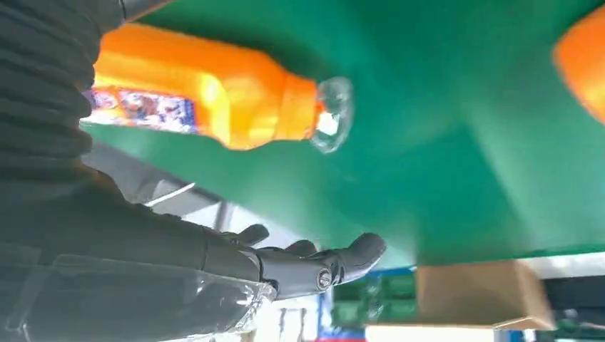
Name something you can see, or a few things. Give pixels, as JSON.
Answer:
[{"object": "orange bottle", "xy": [207, 93]}]

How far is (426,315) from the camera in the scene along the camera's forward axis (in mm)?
689

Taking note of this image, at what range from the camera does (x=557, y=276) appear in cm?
71.8

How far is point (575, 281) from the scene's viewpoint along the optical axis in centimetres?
69.9
